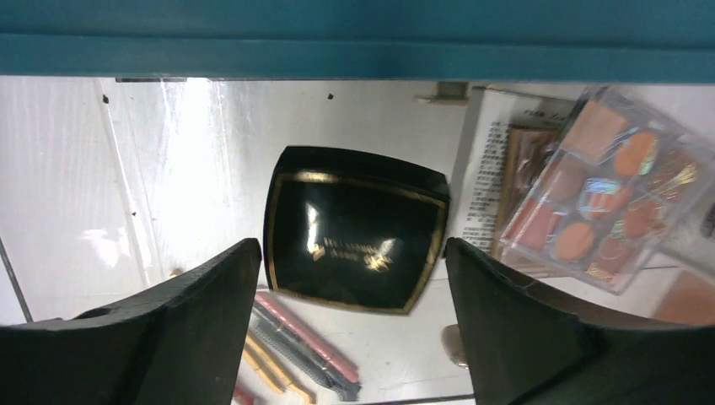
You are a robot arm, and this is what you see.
Query: How much further away from here is the black compact at (356, 229) than the teal box at (337, 34)? Report lengths in millimeters. Leave out the unit.
Result: 53
Query: How much further away from here is pixel (659, 189) than pixel (22, 18)? Report lengths in millimeters. Leave out the unit.
Result: 73
Query: How much further away from here is pixel (460, 375) than pixel (283, 41)? Report lengths in millimeters. Leave out the unit.
Result: 272
Query: How much further away from here is pixel (380, 359) than pixel (384, 18)? Report lengths in millimeters. Leave out the unit.
Result: 253
